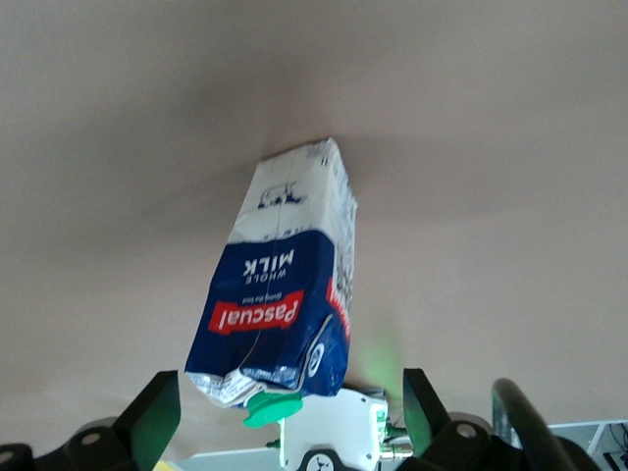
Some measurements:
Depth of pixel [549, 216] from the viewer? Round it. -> 37 cm.
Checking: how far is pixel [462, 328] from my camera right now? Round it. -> 49 cm.
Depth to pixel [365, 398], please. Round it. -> 59 cm.
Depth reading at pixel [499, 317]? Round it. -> 47 cm.
